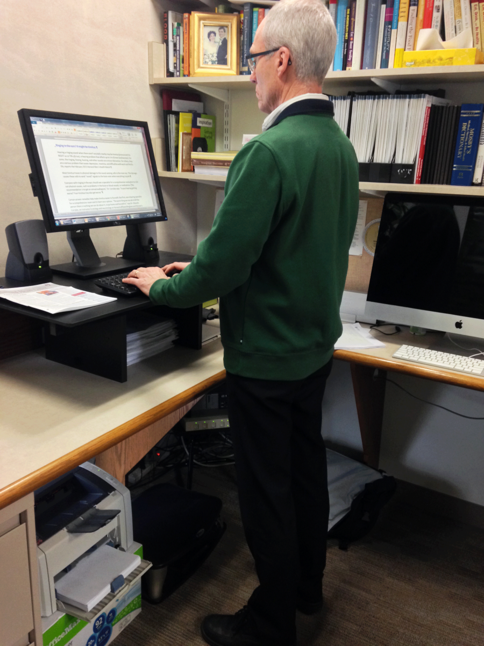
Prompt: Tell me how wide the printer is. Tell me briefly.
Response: roughly 38cm

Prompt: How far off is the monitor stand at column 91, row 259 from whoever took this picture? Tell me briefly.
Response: That's 253cm.

